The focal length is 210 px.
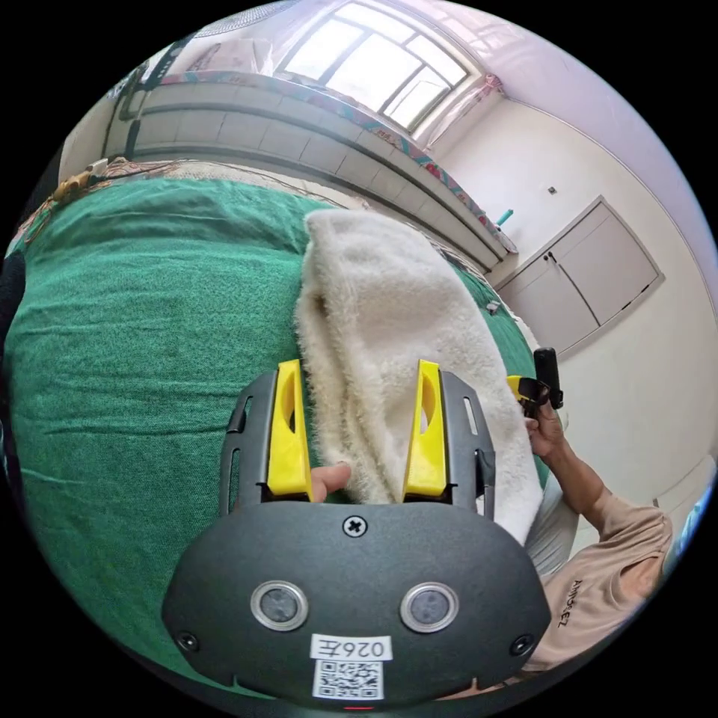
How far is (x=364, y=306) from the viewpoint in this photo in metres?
0.210

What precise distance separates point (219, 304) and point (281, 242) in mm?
168

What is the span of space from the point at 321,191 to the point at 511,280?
99.75 inches

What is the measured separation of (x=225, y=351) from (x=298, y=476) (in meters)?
0.151

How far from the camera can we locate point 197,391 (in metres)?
0.138

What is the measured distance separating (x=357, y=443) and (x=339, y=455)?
0.058 ft

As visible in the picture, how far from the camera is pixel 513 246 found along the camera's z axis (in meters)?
1.888

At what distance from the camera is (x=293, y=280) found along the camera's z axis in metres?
0.250

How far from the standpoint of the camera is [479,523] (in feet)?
0.142

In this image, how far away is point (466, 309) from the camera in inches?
11.74

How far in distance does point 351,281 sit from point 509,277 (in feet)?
9.107

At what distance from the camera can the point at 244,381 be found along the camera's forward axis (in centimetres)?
16.2

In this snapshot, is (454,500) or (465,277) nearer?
(454,500)

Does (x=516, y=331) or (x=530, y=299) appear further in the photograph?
(x=530, y=299)

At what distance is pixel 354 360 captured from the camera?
0.625ft

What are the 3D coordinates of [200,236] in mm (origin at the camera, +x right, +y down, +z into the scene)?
(-230, -182, 210)

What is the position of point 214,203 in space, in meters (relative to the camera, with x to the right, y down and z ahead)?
(-0.236, -0.258, 0.223)

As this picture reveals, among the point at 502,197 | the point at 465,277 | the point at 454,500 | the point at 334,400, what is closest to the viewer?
the point at 454,500

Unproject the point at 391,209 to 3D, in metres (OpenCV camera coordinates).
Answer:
(0.209, -1.121, 1.265)

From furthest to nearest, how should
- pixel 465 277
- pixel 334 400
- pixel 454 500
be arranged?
1. pixel 465 277
2. pixel 334 400
3. pixel 454 500

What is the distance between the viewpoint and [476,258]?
1997 mm

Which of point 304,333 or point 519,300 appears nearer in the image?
point 304,333

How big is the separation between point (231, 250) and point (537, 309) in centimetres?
275.9
